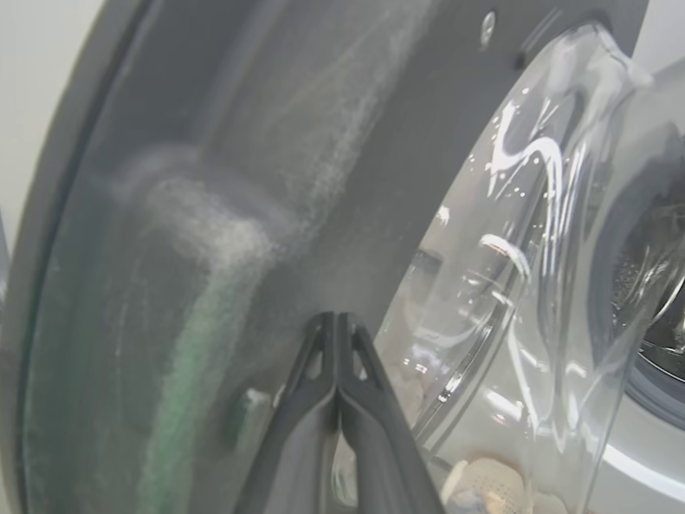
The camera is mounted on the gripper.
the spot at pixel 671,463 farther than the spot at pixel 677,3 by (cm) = 10.3
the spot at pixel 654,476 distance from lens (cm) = 46.8
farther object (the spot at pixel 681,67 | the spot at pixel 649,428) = spot at pixel 649,428
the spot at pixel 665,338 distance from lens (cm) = 46.8
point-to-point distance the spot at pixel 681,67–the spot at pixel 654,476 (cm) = 42.9
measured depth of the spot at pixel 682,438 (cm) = 45.5
